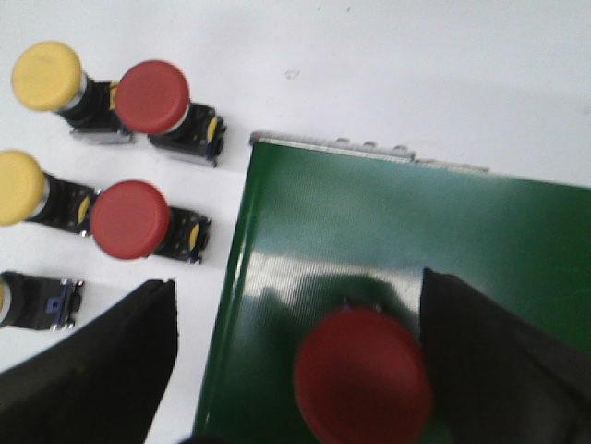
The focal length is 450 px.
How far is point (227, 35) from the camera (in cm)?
31.2
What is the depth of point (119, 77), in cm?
31.4
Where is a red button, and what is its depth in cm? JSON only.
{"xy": [130, 217], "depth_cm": 21.5}
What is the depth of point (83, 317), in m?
0.289
